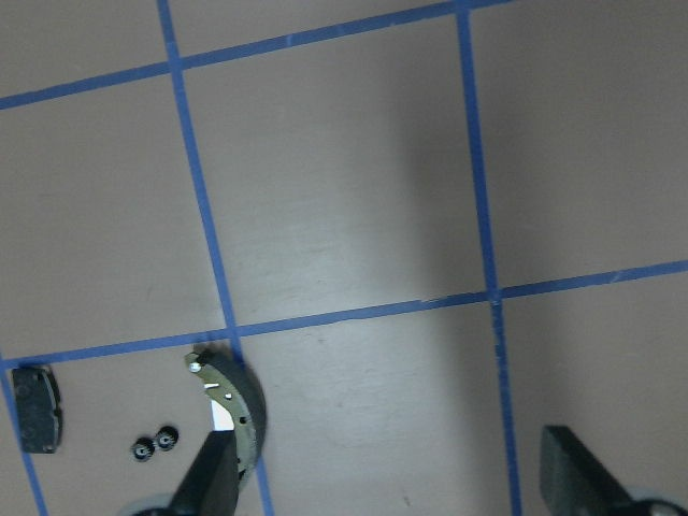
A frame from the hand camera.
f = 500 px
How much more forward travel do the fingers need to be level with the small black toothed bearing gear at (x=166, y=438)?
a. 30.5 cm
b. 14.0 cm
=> a
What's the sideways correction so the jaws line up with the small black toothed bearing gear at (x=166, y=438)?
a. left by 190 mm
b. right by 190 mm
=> a
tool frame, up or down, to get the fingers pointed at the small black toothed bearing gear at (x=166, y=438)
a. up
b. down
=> b
